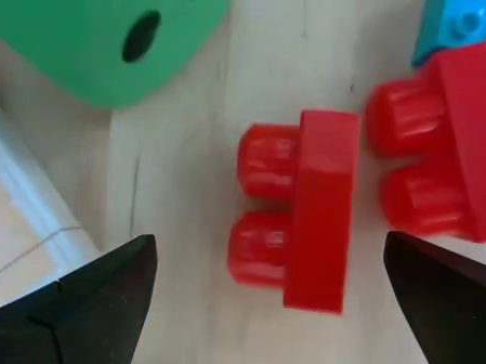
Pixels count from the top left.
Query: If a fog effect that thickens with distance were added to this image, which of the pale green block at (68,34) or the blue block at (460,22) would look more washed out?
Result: the blue block
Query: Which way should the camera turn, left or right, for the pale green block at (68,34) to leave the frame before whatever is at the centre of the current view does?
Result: right
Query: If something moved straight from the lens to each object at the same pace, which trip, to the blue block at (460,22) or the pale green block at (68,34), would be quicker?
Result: the pale green block
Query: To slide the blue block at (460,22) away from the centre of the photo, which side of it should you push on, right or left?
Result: left
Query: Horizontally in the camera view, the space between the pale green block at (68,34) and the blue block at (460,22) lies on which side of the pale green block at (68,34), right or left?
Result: right
